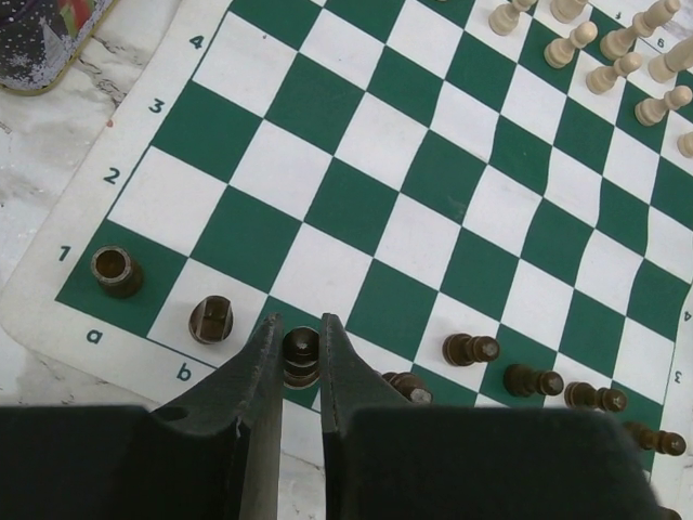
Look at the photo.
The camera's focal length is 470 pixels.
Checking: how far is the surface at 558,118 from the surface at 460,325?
14.1 cm
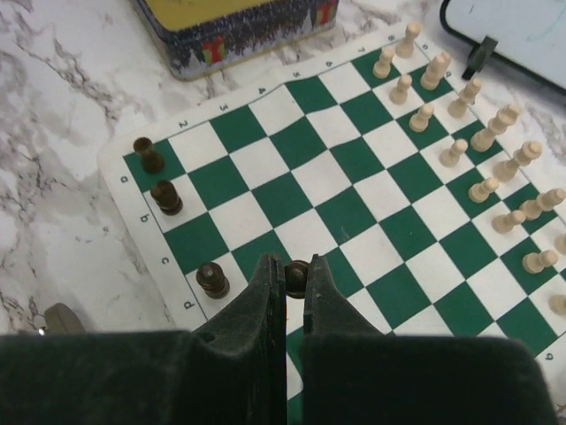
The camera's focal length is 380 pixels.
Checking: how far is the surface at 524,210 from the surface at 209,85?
29.4 cm
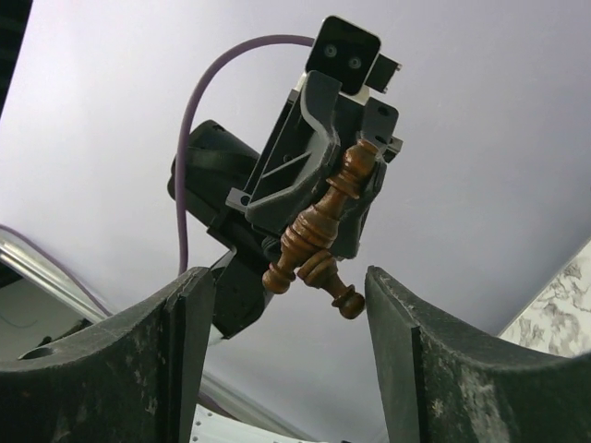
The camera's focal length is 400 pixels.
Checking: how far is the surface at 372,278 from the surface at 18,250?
89.1 cm
